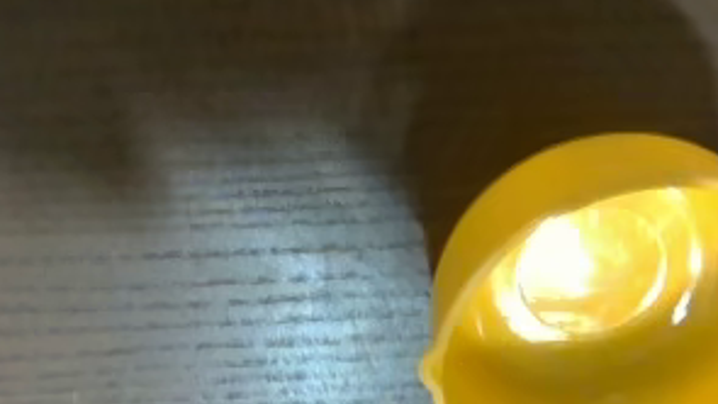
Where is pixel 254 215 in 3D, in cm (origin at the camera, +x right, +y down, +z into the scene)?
(-1.8, 0.2, 14.4)

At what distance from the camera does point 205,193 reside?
5.61 inches

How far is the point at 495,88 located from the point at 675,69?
0.033 m

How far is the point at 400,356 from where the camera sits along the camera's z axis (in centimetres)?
15.2

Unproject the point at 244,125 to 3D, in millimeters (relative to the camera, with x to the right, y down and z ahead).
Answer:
(-19, -13, 139)

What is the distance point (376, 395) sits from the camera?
0.508 ft

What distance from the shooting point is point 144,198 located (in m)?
0.143

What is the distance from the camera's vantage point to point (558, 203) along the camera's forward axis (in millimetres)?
108

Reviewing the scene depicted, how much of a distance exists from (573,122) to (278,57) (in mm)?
53

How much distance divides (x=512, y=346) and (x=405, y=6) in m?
0.066

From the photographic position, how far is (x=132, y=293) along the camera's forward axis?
0.485 ft

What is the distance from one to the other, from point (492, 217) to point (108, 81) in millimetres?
68

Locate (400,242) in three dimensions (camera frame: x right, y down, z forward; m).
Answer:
(0.008, 0.007, 0.146)

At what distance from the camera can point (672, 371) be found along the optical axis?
14.4 cm

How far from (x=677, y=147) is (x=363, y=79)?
0.053 meters

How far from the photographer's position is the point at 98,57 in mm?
136

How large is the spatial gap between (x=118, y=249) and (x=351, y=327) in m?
0.045

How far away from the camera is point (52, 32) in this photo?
0.135 m
